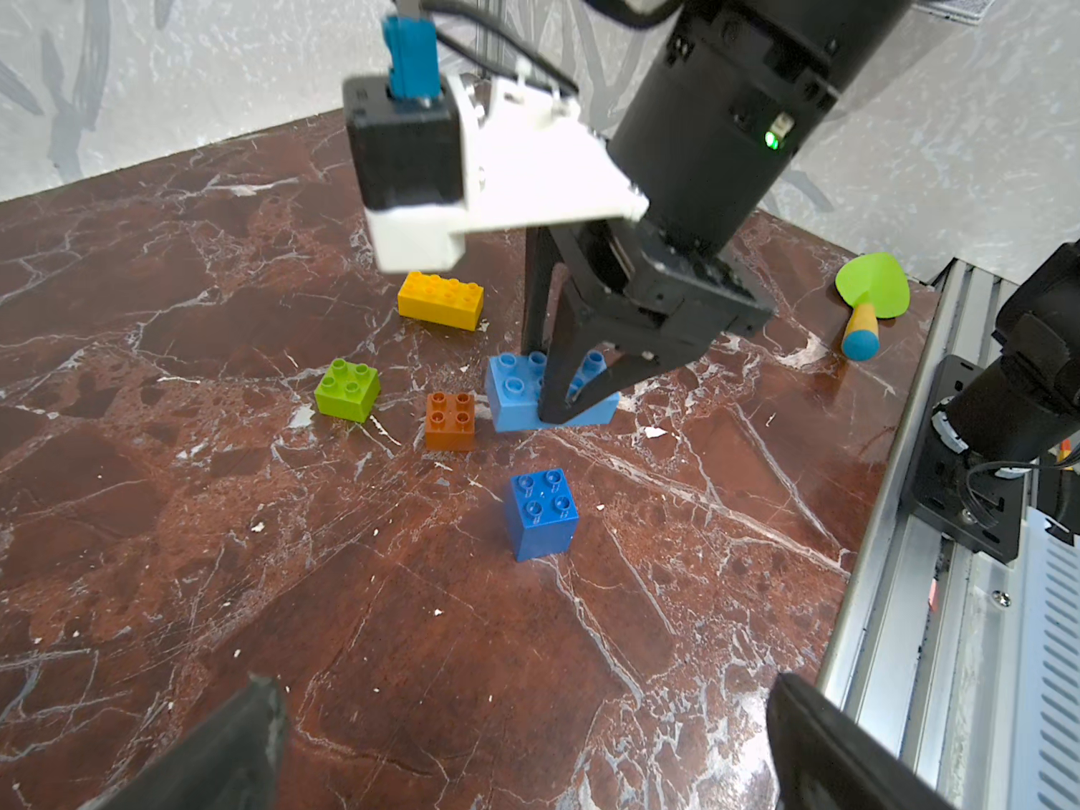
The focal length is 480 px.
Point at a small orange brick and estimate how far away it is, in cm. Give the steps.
Location: (448, 407)
Edges: (450, 394), (450, 450)
Size in pixels = 450 - 394 = 56 px
Actual size ≈ 3.6 cm
Distance from the camera = focal length · actual size / size in pixels = 480 · 3.6 / 56 = 30.9 cm
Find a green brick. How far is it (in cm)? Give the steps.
Location: (348, 389)
Edges: (320, 384), (376, 396)
Size in pixels = √((376 - 320)² + (396 - 384)²) = 57 px
Actual size ≈ 3.6 cm
Distance from the camera = focal length · actual size / size in pixels = 480 · 3.6 / 57 = 30.3 cm
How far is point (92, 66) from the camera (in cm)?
45.5
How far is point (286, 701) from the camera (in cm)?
22.8
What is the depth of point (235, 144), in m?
0.532
